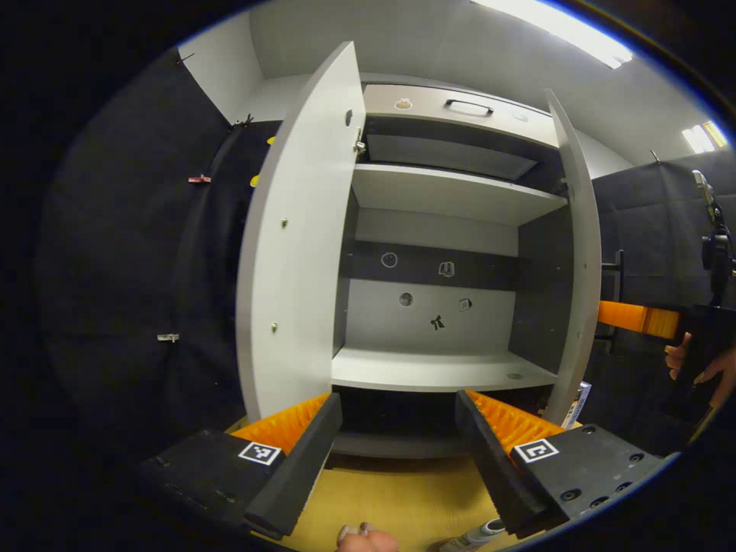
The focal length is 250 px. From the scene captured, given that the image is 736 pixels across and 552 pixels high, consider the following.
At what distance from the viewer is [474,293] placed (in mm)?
654

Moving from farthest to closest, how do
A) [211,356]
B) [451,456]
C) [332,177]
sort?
1. [211,356]
2. [451,456]
3. [332,177]

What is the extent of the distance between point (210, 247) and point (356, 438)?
85.7cm

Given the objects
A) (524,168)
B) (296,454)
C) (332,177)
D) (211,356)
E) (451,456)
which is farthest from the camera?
(211,356)

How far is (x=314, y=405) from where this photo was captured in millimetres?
130

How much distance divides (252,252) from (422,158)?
0.652 metres

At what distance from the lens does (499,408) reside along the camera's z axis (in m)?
0.102

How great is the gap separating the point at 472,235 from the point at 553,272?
0.277 meters

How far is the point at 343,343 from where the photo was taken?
2.161 feet

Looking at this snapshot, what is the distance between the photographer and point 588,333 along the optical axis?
0.298m

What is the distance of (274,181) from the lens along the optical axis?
0.165m

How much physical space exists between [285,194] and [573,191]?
1.789 ft

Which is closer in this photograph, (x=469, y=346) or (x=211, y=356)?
(x=469, y=346)

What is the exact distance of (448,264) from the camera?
0.665 metres

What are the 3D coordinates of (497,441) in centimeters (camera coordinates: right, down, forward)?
(5.4, 8.3, 7.2)

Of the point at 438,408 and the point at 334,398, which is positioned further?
the point at 438,408

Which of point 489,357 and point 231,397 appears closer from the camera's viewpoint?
point 489,357

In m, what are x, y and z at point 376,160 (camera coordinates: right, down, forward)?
(0.016, -0.408, 0.688)

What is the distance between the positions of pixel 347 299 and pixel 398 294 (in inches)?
5.55

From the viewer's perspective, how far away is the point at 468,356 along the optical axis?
0.585m

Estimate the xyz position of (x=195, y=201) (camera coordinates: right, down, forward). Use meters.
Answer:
(-0.714, -0.343, 0.778)

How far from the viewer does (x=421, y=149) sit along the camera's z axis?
1.912 feet

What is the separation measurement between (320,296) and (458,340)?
0.502 m
